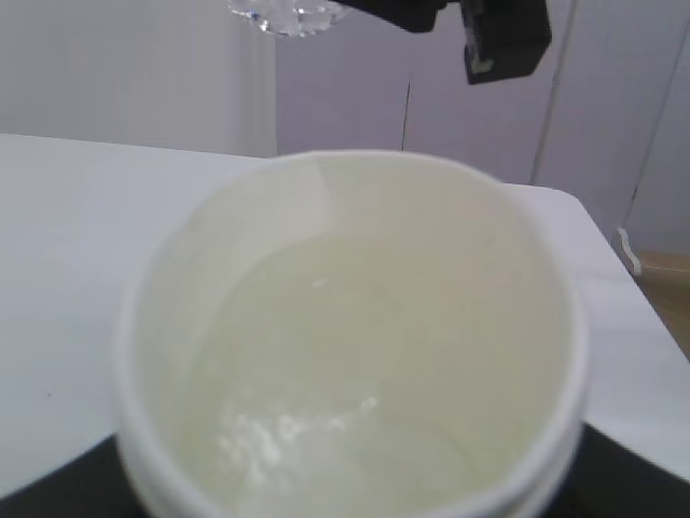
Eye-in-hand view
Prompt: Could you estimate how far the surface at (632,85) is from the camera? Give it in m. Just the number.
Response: 1.513

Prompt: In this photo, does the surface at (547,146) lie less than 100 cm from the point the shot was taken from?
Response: No

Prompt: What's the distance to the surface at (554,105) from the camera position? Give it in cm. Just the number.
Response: 153.3

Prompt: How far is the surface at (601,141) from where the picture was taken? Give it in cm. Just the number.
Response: 160.1

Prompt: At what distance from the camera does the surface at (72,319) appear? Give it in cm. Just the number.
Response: 27.1

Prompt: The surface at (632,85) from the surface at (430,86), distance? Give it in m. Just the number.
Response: 0.572

